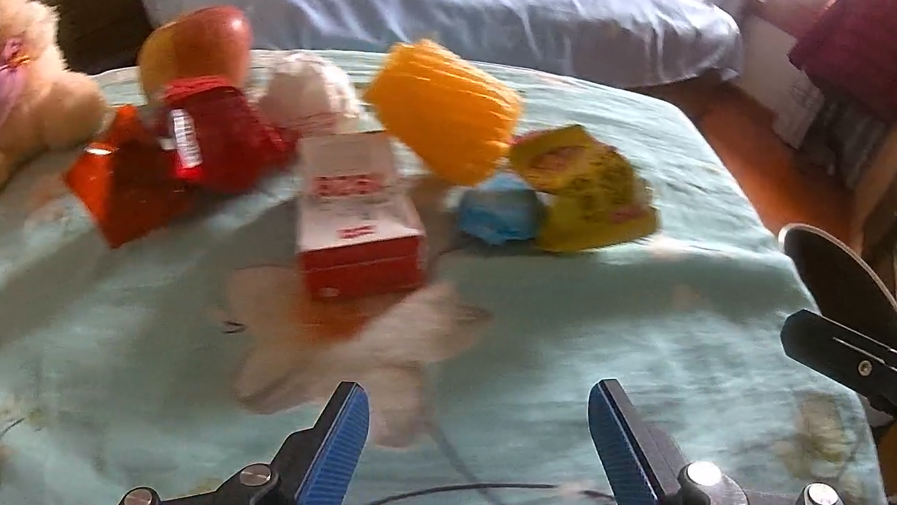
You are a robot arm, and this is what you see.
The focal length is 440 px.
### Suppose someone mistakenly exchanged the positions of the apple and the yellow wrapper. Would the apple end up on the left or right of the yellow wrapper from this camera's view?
right

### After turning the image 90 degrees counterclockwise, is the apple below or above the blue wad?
below

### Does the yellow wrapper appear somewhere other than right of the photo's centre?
no

